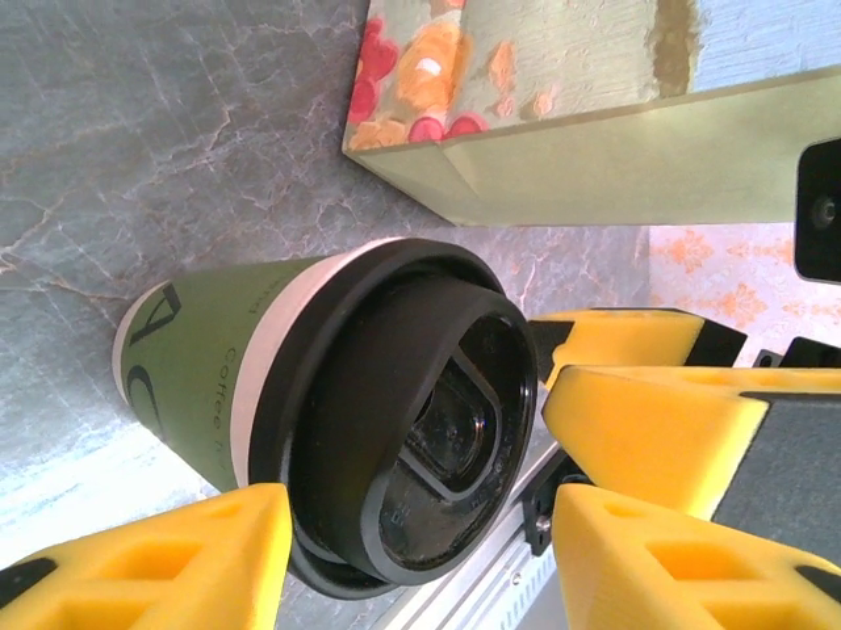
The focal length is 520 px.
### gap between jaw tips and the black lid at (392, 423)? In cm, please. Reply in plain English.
Straight-line range from the fingertips to the black lid at (392, 423): 1.6cm.

